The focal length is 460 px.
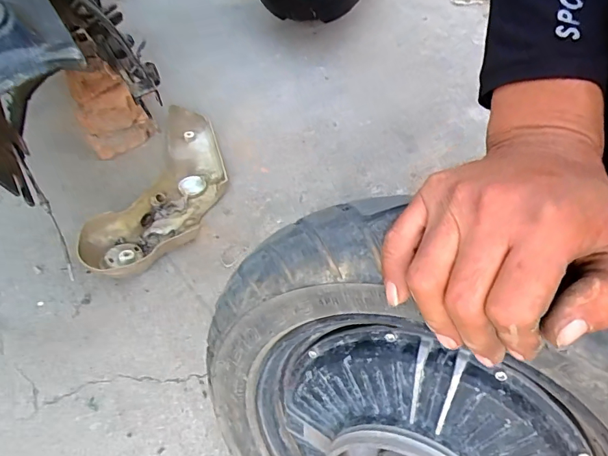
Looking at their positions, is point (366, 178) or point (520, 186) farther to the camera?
point (366, 178)

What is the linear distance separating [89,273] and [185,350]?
19.0 cm

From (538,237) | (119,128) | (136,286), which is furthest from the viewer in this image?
(119,128)

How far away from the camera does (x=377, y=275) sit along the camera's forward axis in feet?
0.84

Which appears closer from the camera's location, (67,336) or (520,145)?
(520,145)

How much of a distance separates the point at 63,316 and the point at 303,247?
19.20 inches

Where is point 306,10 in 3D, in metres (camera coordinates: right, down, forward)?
(0.006, -0.437, 0.916)

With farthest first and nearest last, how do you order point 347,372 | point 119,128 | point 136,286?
point 119,128
point 136,286
point 347,372

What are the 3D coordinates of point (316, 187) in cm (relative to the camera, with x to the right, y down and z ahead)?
(2.2, -7.0, 79.0)

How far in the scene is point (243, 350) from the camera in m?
0.34

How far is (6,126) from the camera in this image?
57.2 centimetres

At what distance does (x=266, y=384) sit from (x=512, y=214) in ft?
0.81

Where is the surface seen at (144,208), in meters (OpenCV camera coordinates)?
(-0.253, -0.031, 0.725)

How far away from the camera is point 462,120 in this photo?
0.91 m

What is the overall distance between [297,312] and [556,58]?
213 mm

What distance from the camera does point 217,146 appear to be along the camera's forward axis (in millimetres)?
788

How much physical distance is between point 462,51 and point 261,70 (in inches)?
19.15

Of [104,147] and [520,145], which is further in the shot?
[104,147]

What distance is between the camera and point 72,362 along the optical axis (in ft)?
1.92

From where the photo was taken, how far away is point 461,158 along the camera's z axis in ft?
2.75

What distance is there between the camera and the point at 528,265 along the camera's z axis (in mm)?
196

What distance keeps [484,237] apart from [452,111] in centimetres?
79.3

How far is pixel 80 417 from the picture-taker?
54.5 cm
